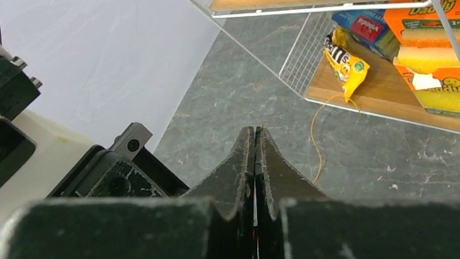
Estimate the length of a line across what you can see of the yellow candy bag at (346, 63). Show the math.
Physical size ≈ 4.8 cm
Opposite edges: (333, 69), (360, 57)
Size in pixels = √((360 − 333)² + (69 − 57)²) = 30 px
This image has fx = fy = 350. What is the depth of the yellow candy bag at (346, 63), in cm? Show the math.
Depth = focal length × physical size ÷ size in pixels = 350 × 4.8 ÷ 30 = 56.0 cm
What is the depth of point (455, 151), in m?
0.414
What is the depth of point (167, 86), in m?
0.951
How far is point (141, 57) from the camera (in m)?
0.892
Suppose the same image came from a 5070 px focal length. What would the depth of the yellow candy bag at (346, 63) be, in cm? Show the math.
Depth = focal length × physical size ÷ size in pixels = 5070 × 4.8 ÷ 30 = 811.2 cm
